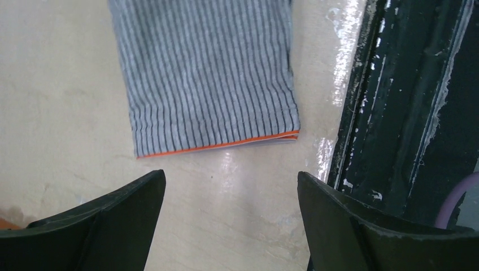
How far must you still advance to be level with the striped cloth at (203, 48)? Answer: About 132 mm.
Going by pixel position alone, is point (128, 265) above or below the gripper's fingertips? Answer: Below.
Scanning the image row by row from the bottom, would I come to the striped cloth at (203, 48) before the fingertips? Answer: No.
